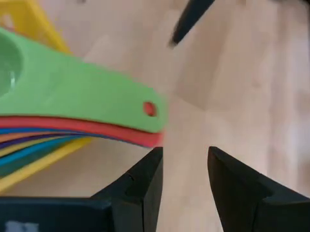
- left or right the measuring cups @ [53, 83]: left
